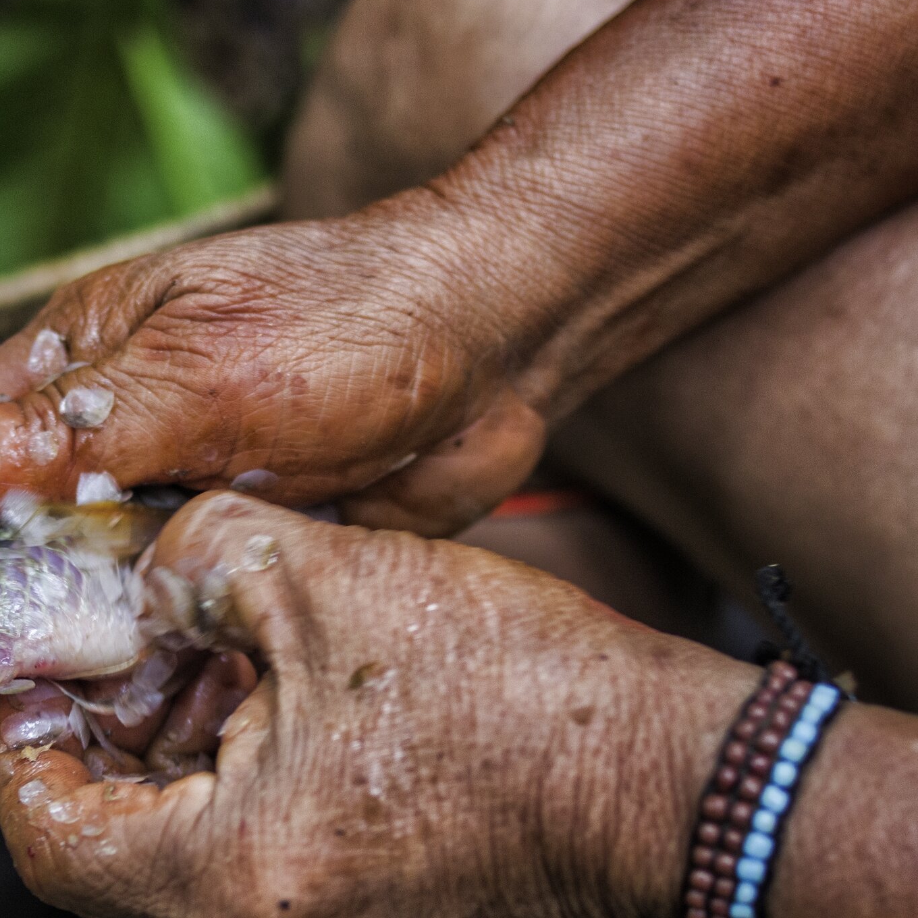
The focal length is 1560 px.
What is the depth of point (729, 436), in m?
0.409
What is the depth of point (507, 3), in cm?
42.3
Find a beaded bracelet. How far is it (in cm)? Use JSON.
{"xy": [748, 819], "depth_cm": 29.5}
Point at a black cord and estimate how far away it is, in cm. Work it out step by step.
Pixel: (784, 625)
Opposite edges: (763, 567), (812, 682)
Size in the image = sqrt((812 - 763)^2 + (682 - 567)^2) = 125 px
Real size ≈ 2.6 cm
Distance from the camera = focal length * real size / size in the image = 1560 * 2.6 / 125 = 32.4 cm
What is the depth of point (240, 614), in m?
0.328
